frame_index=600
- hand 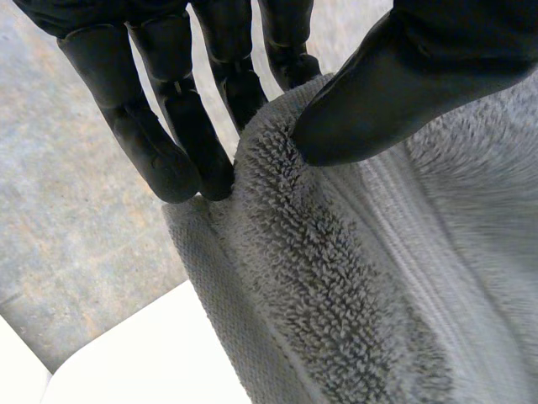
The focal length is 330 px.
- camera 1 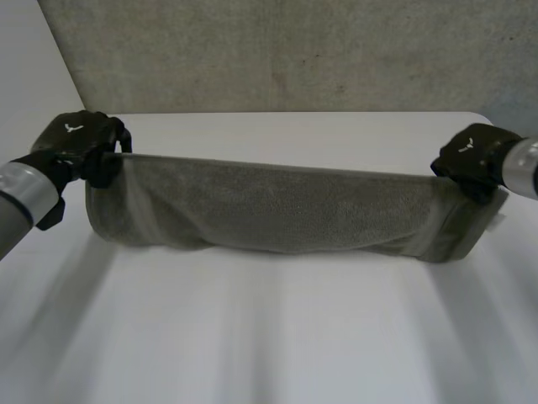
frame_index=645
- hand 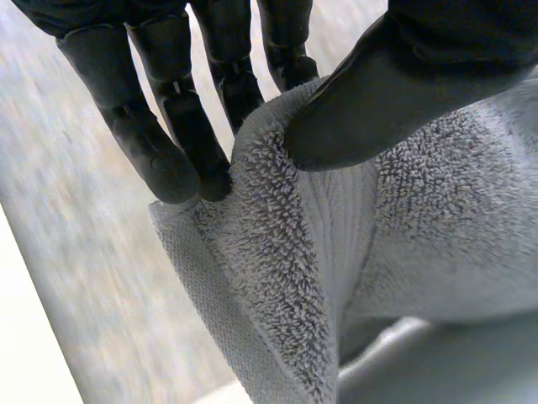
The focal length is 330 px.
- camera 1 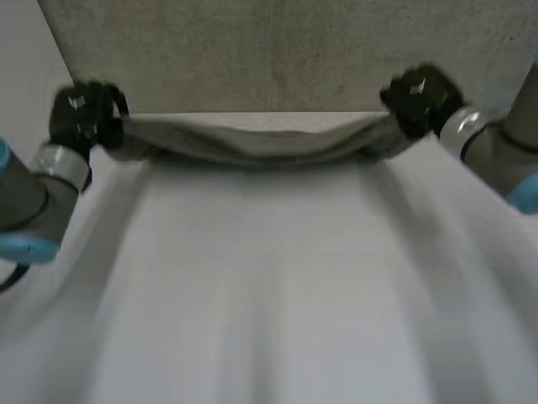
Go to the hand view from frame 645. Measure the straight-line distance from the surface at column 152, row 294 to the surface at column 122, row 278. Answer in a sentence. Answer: Measured point to point, the surface at column 152, row 294 and the surface at column 122, row 278 are 5.3 cm apart.
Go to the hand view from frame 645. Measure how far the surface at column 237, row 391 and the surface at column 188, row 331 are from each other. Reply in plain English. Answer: Straight-line distance, the surface at column 237, row 391 to the surface at column 188, row 331: 11.7 cm.
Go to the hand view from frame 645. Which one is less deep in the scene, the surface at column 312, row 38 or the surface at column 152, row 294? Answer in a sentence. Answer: The surface at column 312, row 38 and the surface at column 152, row 294 differ in depth, and the closer of them is the surface at column 152, row 294.
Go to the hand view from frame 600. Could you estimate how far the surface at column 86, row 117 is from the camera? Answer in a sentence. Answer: The camera is separated from the surface at column 86, row 117 by 54.2 cm.
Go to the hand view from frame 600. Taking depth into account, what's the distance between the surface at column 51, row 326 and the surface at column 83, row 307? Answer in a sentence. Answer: The actual distance between the surface at column 51, row 326 and the surface at column 83, row 307 is close to 5.6 cm.
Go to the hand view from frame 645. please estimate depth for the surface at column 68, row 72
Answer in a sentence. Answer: By my estimate, the surface at column 68, row 72 is 52.0 cm from the camera.
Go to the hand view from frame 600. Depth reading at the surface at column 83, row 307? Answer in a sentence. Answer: Along the camera's viewing axis, the surface at column 83, row 307 is 57.1 cm out.
